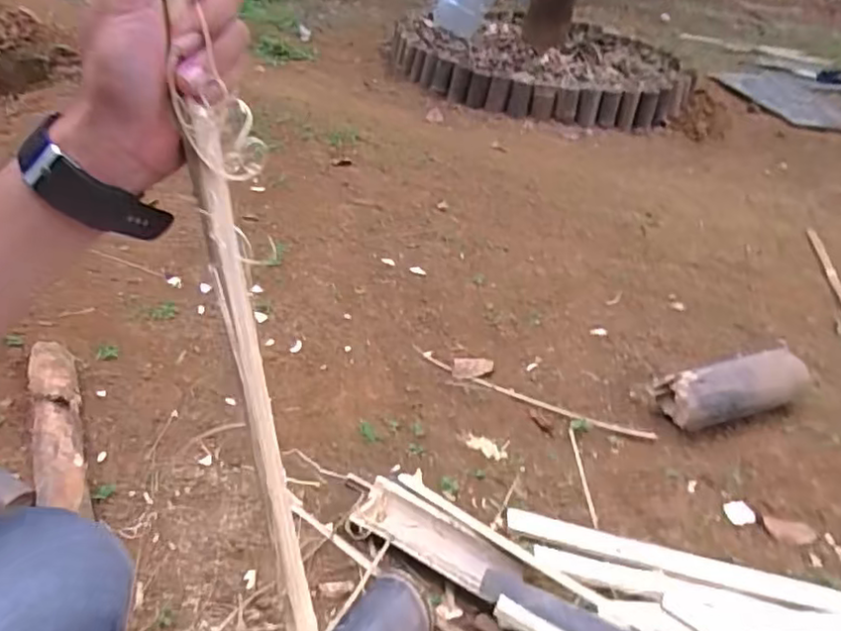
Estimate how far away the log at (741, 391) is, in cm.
127.1
